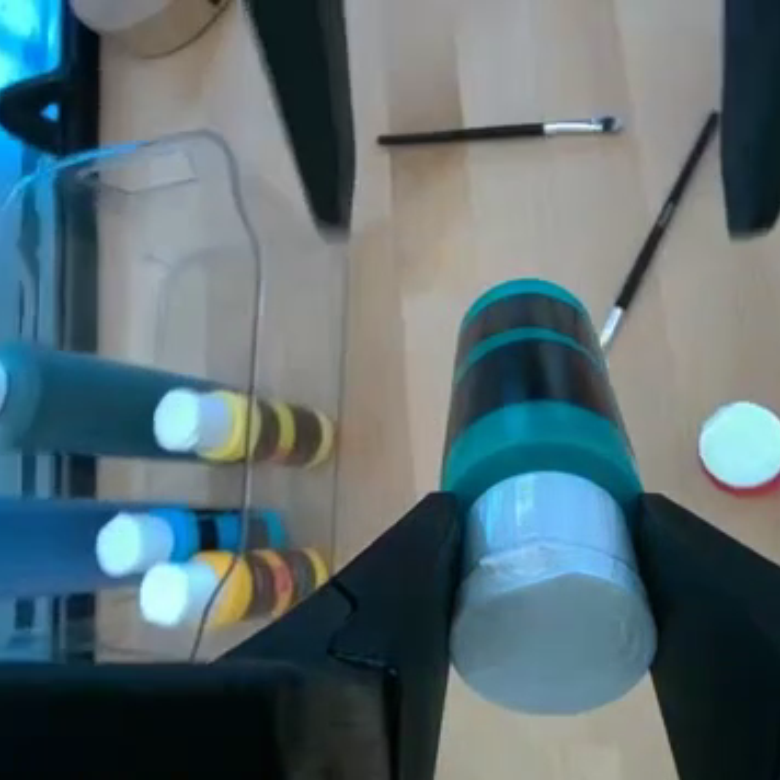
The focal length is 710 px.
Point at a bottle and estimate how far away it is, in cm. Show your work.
Position in the image: (58, 402)
Edge pixels: (50, 449), (69, 352)
Size in pixels = sqrt((69 - 50)**2 + (449 - 352)**2) = 99 px
Actual size ~ 4.5 cm
Depth = focal length * actual size / size in pixels = 710 * 4.5 / 99 = 32.3 cm
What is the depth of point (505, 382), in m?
0.122
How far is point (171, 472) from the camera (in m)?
0.448
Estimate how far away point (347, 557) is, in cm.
38.9
